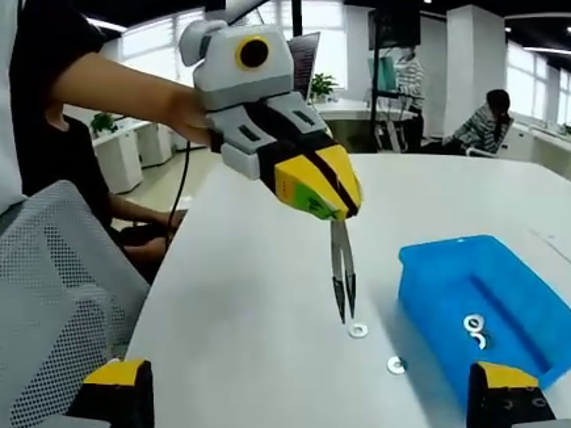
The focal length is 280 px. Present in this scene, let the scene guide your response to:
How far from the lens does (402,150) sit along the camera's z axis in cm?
228.4

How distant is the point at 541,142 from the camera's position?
1935 mm

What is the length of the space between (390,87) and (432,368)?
1867 millimetres

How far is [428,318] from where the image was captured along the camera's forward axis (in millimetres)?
186

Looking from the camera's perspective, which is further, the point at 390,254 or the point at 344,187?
the point at 390,254

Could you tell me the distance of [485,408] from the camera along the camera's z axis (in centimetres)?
5.4

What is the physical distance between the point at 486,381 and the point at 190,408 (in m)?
0.186

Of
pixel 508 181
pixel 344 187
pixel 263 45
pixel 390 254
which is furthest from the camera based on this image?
pixel 508 181

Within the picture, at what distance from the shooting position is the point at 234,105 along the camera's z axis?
21.0 centimetres

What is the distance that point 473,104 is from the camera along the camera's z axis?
3178 mm

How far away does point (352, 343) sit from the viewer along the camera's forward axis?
7.98 inches

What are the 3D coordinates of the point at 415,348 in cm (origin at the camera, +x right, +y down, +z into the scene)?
(10.4, 10.9, 18.8)

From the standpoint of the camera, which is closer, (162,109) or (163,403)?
(163,403)

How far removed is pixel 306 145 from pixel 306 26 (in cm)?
457.8

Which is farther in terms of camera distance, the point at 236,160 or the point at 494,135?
the point at 494,135

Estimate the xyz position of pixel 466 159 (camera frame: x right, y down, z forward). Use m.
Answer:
(0.557, -0.186, 0.723)

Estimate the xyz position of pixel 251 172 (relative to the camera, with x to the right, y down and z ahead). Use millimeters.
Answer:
(-22, -27, 179)

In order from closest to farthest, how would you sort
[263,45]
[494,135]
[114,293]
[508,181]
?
[263,45] < [114,293] < [508,181] < [494,135]

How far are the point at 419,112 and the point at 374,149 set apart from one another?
54.3 cm

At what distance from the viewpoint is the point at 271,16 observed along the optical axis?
11.790 ft

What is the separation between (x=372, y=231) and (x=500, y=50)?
4.734 meters

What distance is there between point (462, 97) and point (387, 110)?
2451 millimetres

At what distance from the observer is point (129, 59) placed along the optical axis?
376.1 cm
